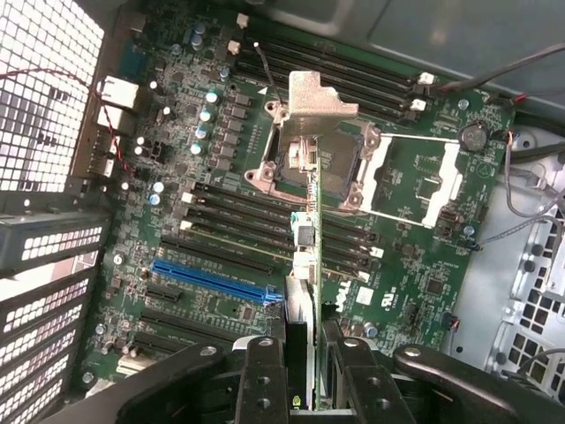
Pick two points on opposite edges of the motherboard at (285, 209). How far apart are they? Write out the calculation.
Real size ~ 29.8 cm
Opposite edges: (104, 185), (476, 235)
Size in pixels = sqrt((476 - 104)**2 + (235 - 185)**2) = 375 px
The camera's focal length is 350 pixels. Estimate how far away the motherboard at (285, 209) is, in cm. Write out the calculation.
Depth = focal length * real size / size in pixels = 350 * 29.8 / 375 = 27.8 cm
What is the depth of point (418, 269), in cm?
28.2
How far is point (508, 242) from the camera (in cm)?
30.1
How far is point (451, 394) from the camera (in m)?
0.088
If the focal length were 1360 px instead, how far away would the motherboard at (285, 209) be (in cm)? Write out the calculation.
Depth = focal length * real size / size in pixels = 1360 * 29.8 / 375 = 108.1 cm
